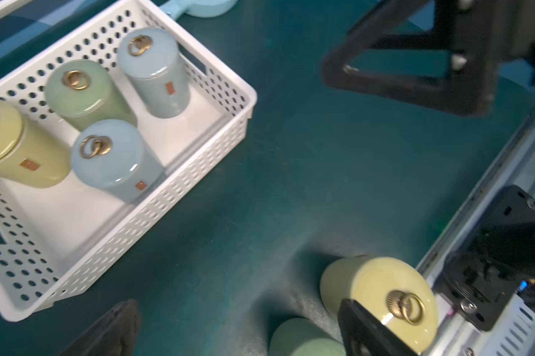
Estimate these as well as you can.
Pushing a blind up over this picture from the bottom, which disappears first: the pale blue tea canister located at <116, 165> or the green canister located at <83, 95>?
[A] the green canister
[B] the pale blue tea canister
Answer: [B] the pale blue tea canister
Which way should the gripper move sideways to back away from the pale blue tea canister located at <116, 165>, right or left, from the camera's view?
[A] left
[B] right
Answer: [B] right
